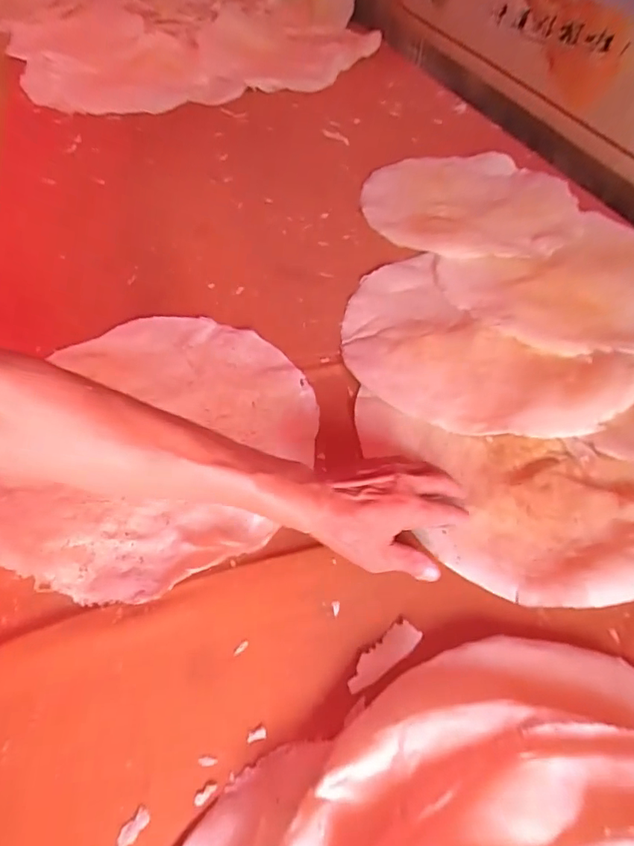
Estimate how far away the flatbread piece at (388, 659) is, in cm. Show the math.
Edges: (348, 688), (415, 627)
Real size ≈ 7.2 cm
Size in pixels = √((415 − 348)² + (688 − 627)²) = 91 px
Focal length ≈ 480 px
Distance from the camera = focal length × real size ÷ size in pixels = 480 × 7.2 ÷ 91 = 38.0 cm
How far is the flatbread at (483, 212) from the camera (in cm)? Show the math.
Edges: (361, 208), (578, 202)
Real size ≈ 38.7 cm
Size in pixels = √((578 − 361)² + (208 − 202)²) = 217 px
Distance from the camera = focal length × real size ÷ size in pixels = 480 × 38.7 ÷ 217 = 85.6 cm
